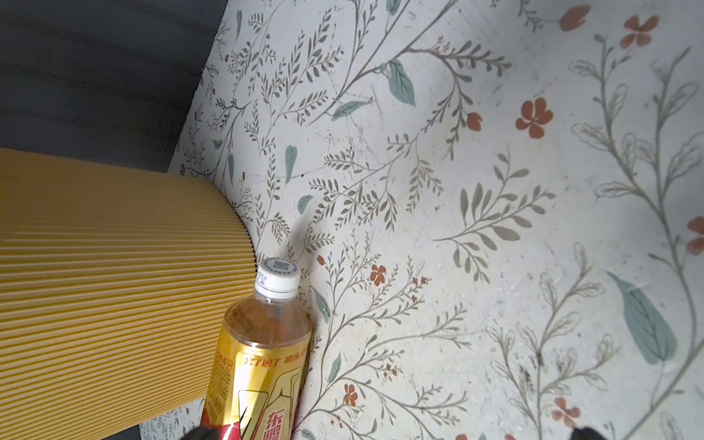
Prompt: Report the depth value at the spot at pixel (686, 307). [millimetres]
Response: It's roughly 114 millimetres from the lens.

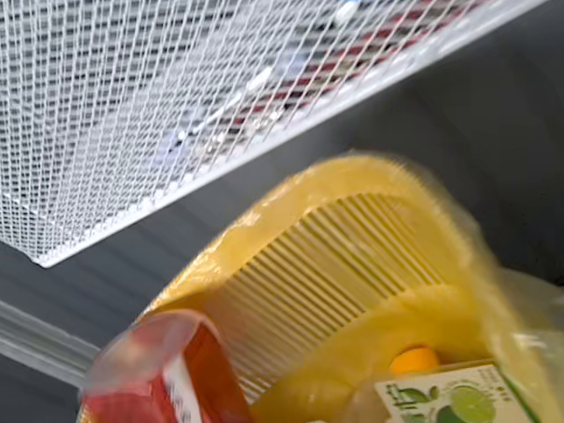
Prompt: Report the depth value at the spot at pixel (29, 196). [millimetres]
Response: It's roughly 302 millimetres from the lens.

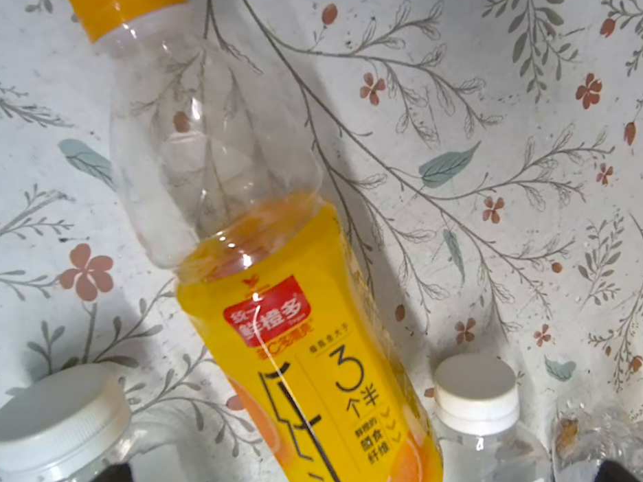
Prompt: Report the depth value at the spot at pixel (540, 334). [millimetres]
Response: It's roughly 260 millimetres from the lens.

